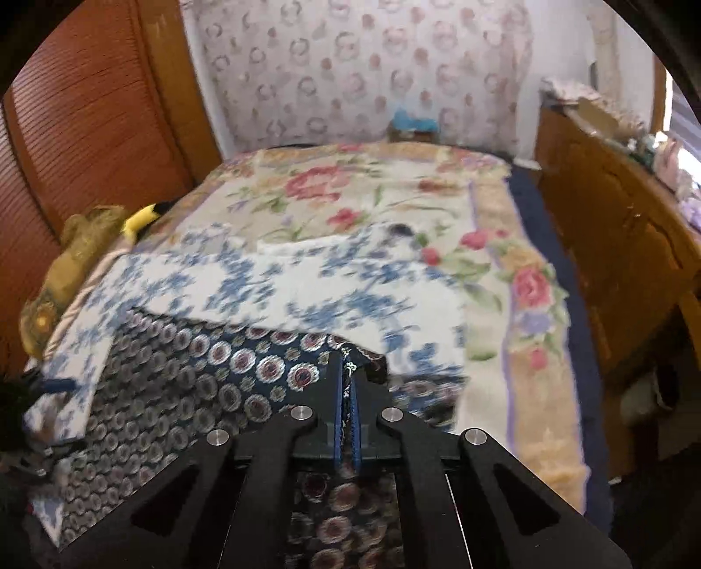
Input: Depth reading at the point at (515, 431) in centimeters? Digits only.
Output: 32.2
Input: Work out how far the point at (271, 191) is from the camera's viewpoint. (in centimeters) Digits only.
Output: 92.6
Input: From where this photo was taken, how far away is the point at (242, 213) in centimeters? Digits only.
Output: 84.1
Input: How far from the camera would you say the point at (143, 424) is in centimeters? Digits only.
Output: 13.2
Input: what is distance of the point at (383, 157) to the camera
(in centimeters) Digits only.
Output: 98.7
